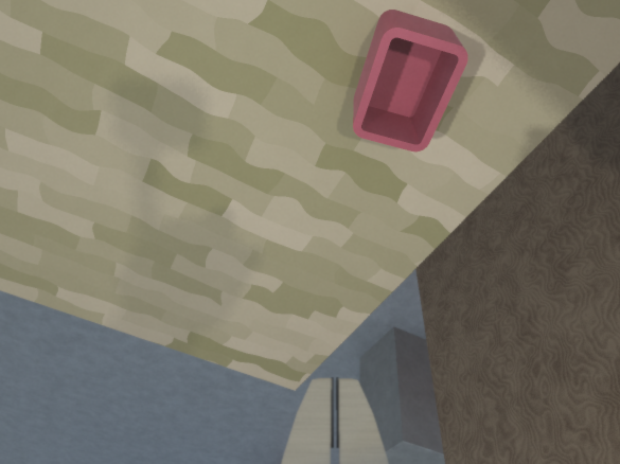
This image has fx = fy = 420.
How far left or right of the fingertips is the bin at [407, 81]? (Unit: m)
Taken left-right from the claw, the bin at [407, 81] is located 0.070m right.
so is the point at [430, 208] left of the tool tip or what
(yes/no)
no
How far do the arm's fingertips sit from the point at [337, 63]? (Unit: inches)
From the end effector fingertips to the point at [337, 63] it is 13.6in.
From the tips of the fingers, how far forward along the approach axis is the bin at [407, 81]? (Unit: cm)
The forward distance from the fingertips along the gripper's axis to the bin at [407, 81] is 33.8cm.
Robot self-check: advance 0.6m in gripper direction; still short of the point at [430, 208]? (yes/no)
no
